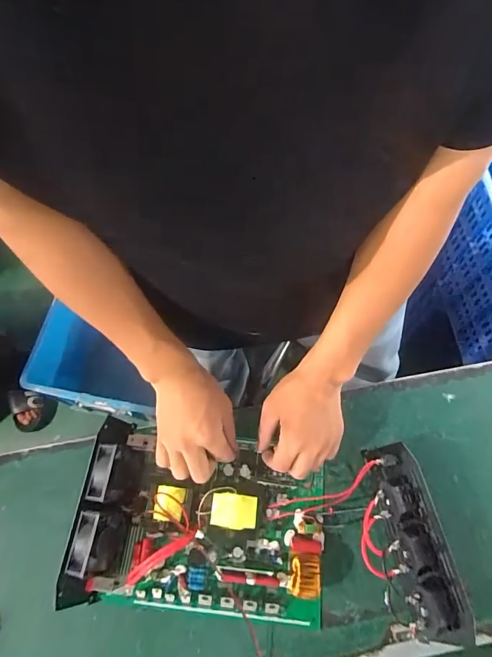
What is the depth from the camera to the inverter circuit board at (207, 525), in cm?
42.5
